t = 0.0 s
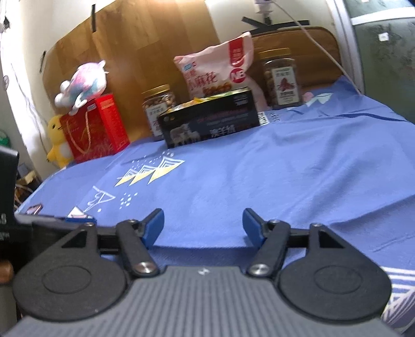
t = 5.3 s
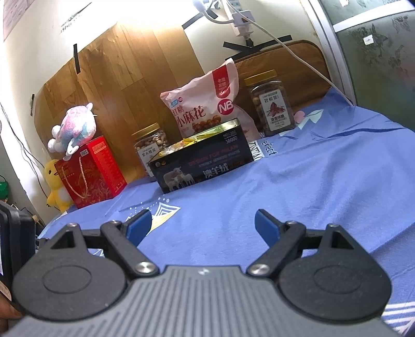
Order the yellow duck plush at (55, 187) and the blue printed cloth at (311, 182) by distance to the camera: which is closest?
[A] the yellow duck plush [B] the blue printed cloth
[B] the blue printed cloth
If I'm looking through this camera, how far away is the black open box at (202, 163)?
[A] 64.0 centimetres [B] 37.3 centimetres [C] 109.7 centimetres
[B] 37.3 centimetres
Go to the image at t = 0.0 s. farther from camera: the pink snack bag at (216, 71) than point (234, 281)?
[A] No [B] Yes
[B] Yes
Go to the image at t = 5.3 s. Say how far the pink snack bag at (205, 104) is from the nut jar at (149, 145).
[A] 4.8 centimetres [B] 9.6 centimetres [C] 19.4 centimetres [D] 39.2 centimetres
[C] 19.4 centimetres
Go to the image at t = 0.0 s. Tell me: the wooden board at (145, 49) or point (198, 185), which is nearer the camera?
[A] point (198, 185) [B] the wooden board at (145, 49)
[A] point (198, 185)
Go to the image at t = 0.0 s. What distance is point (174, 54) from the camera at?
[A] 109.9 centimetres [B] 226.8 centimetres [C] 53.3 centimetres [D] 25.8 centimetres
[C] 53.3 centimetres
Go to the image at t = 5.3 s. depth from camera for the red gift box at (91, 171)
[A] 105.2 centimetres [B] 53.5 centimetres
[B] 53.5 centimetres
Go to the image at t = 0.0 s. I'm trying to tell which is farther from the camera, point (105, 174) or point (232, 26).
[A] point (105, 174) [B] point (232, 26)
[B] point (232, 26)
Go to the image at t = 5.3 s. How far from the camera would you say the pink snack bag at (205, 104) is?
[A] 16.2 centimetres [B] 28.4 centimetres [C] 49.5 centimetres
[C] 49.5 centimetres
